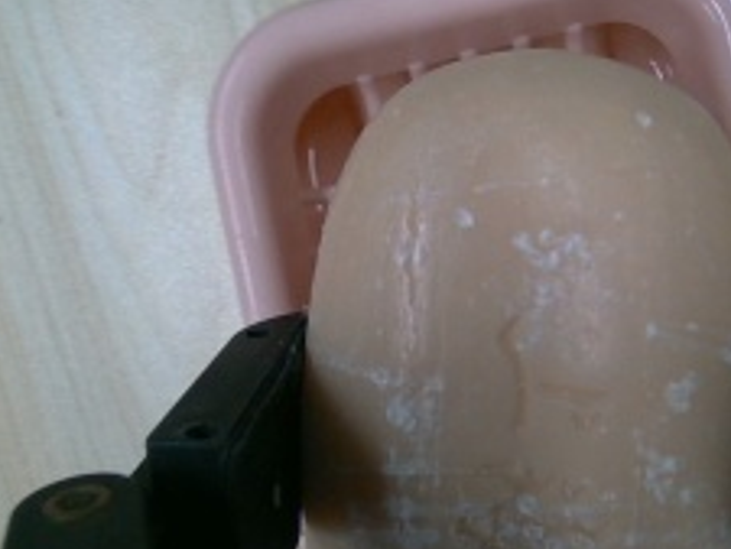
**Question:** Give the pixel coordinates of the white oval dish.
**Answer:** I don't see a white oval dish.

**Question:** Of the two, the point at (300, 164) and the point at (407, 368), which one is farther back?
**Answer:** The point at (300, 164).

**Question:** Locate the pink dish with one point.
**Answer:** (268, 99)

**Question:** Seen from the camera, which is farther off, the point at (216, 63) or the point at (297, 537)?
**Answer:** The point at (216, 63).

